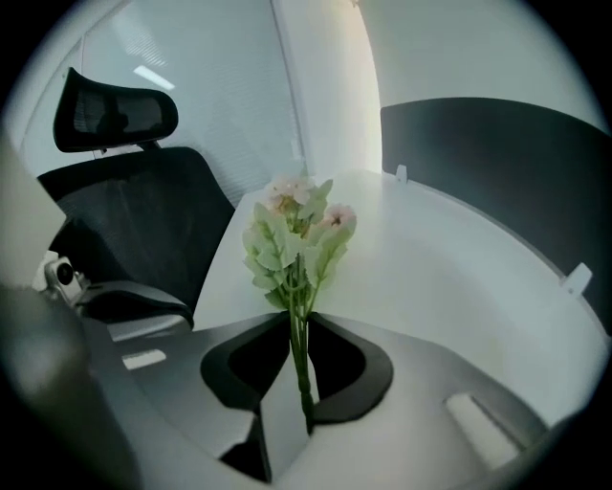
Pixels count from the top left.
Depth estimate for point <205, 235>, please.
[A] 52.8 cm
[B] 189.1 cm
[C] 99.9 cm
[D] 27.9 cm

D

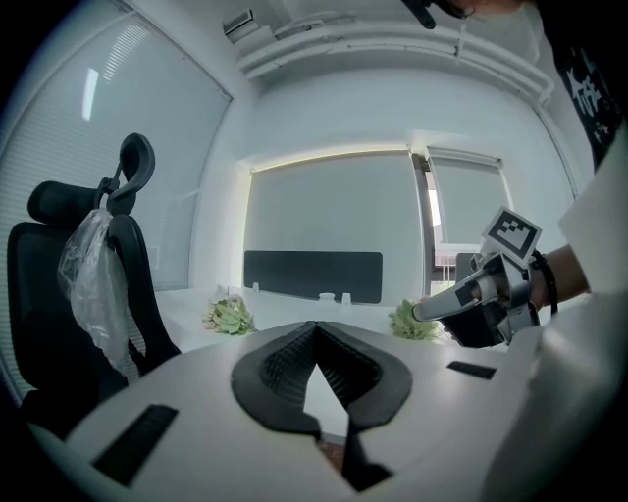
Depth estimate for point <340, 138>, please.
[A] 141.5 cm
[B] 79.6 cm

B

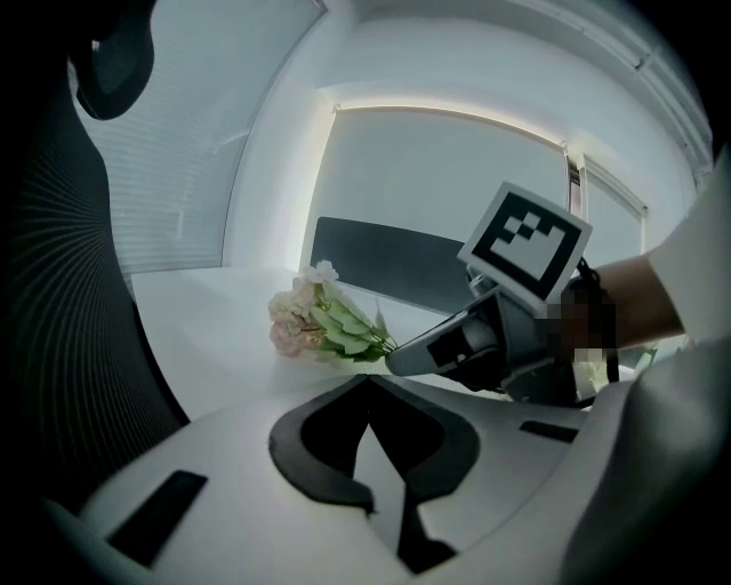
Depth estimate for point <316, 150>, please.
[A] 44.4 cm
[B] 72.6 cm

B

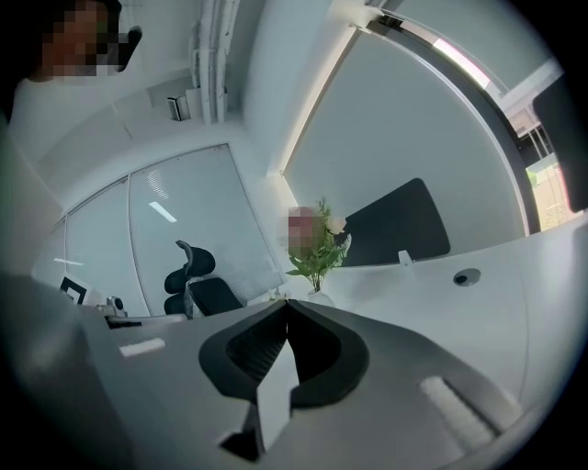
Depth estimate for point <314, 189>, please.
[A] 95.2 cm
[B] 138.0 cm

A

